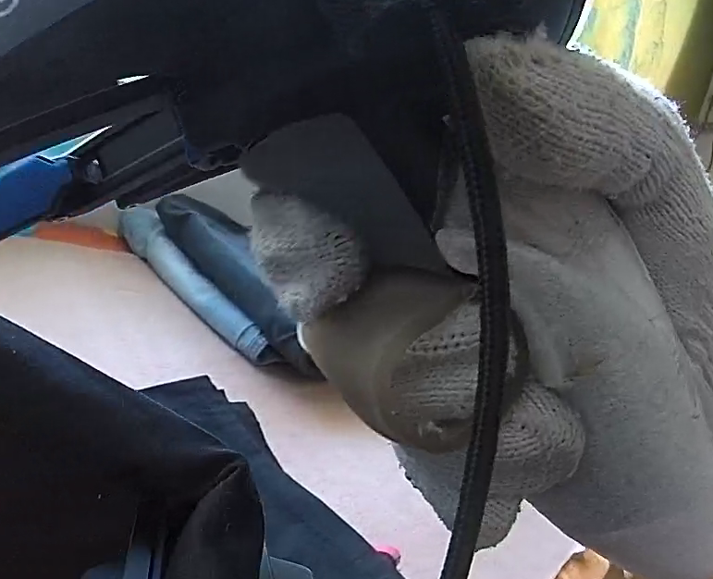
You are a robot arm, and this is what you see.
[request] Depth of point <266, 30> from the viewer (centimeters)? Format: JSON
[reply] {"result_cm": 7.8}
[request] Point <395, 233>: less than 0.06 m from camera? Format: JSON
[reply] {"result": false}
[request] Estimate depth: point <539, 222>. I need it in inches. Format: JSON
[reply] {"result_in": 3.8}
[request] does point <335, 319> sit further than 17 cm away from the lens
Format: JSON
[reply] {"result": false}
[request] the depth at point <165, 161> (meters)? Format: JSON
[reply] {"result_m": 0.153}
